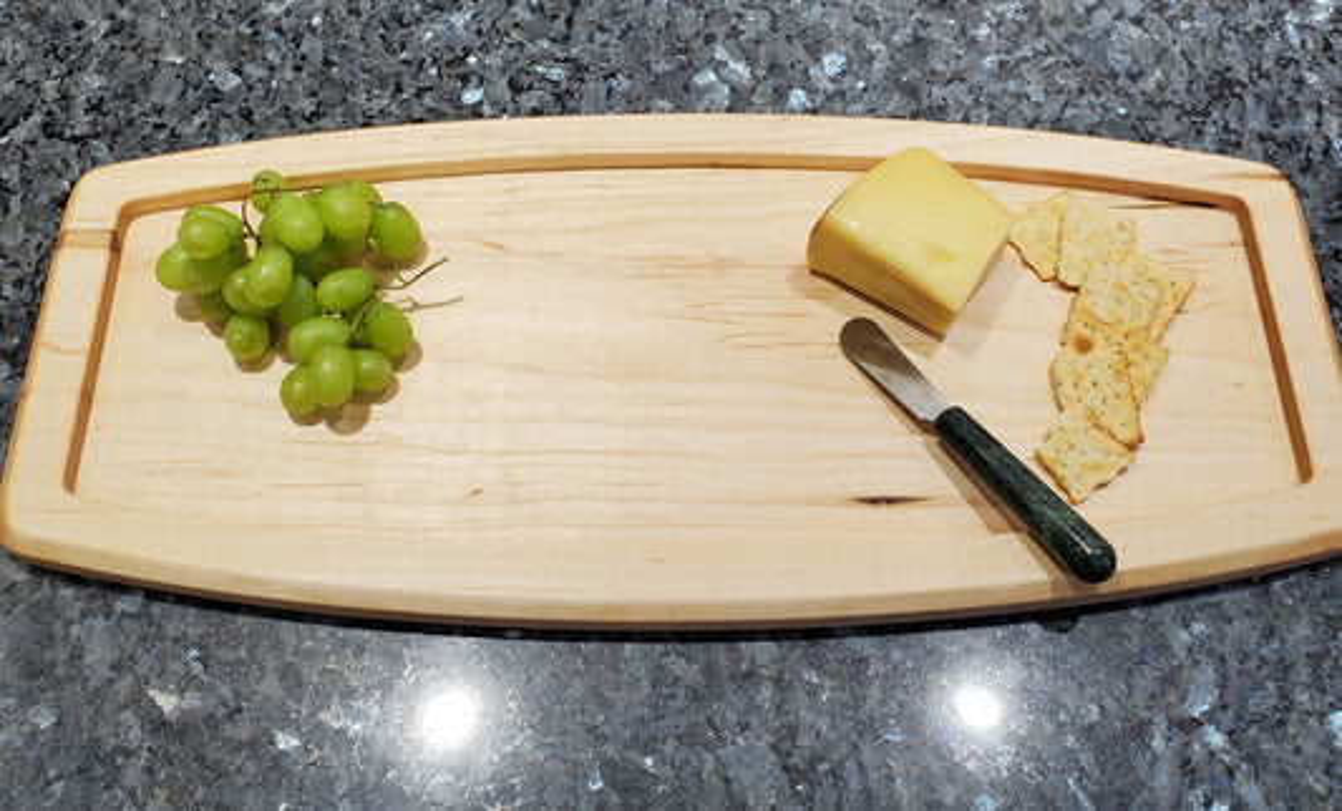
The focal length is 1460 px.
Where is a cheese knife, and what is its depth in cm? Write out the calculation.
Position in the image: (983, 454)
Edge pixels: (844, 326), (1111, 575)
Span in the image = √((1111 - 844)² + (575 - 326)²) = 365 px
Actual span ≈ 15.7 cm
Depth = focal length × actual span / span in the image = 1460 × 15.7 / 365 = 62.8 cm
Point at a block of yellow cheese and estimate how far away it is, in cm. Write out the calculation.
Position in the image: (912, 238)
Edge pixels: (811, 235), (1005, 238)
Span in the image = √((1005 - 811)² + (238 - 235)²) = 194 px
Actual span ≈ 8.9 cm
Depth = focal length × actual span / span in the image = 1460 × 8.9 / 194 = 67.0 cm
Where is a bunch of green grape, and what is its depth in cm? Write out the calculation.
Position in the image: (303, 283)
Edge pixels: (182, 215), (411, 343)
Span in the image = √((411 - 182)² + (343 - 215)²) = 262 px
Actual span ≈ 11.7 cm
Depth = focal length × actual span / span in the image = 1460 × 11.7 / 262 = 65.2 cm
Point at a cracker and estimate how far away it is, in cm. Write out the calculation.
Position in the image: (1099, 389)
Edge pixels: (1063, 346), (1141, 439)
Span in the image = √((1141 - 1063)² + (439 - 346)²) = 121 px
Actual span ≈ 5.5 cm
Depth = focal length × actual span / span in the image = 1460 × 5.5 / 121 = 66.4 cm
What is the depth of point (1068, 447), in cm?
64.5
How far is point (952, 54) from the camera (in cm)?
79.7
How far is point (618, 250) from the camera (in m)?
0.707
